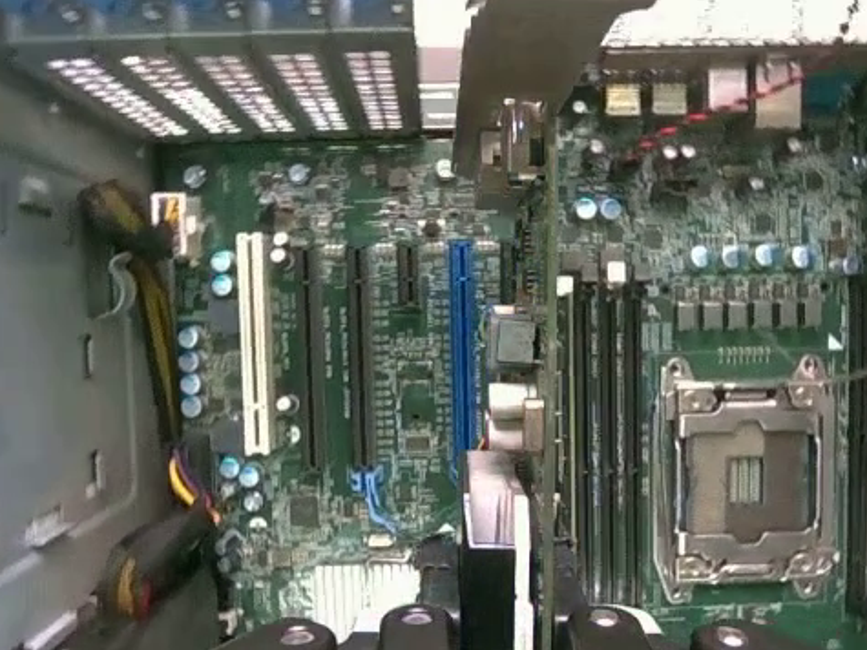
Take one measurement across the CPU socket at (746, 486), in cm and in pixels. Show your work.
Actual span ≈ 8.2 cm
Edge pixels: (745, 383), (747, 582)
Apparent span = √((747 - 745)² + (582 - 383)²) = 199 px
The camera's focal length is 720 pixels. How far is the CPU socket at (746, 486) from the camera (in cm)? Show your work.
Distance = focal length · actual span / apparent span = 720 · 8.2 / 199 = 29.7 cm
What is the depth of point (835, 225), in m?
0.29
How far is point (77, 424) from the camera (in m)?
0.23
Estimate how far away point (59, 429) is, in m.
0.21
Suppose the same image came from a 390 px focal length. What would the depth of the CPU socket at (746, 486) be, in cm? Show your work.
Distance = focal length · actual span / apparent span = 390 · 8.2 / 199 = 16.1 cm
